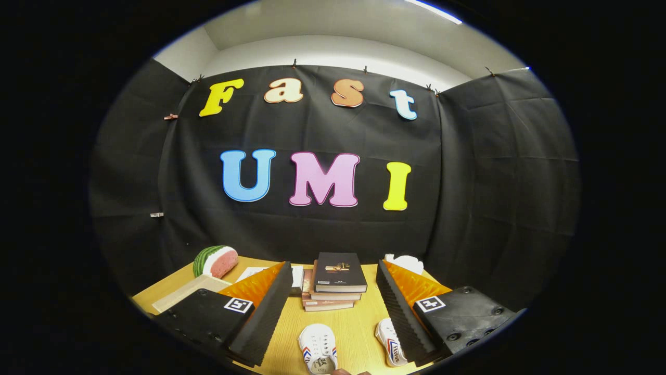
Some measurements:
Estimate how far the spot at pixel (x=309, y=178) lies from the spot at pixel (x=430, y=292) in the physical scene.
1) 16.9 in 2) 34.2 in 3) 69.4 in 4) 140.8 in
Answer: 2
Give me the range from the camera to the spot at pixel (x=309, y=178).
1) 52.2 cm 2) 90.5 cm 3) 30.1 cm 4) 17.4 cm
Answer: 2
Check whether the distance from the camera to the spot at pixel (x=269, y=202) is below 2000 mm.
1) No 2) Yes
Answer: 2
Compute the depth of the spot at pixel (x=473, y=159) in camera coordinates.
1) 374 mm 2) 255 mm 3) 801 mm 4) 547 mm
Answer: 3
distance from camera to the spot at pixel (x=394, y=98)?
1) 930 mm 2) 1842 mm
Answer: 1
